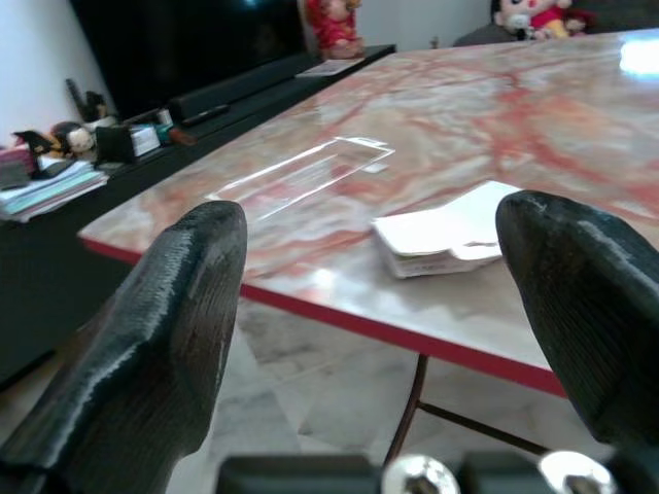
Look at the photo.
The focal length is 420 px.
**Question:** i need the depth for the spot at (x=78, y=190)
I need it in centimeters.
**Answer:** 101.3 cm

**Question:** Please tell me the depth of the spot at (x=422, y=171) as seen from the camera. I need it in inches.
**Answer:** 16.8 in

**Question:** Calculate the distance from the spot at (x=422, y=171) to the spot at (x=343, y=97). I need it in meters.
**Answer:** 0.371 m

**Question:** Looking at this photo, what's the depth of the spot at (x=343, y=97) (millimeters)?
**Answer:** 740 mm

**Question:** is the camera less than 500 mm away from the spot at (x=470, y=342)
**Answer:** yes

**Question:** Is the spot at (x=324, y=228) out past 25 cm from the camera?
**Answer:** yes

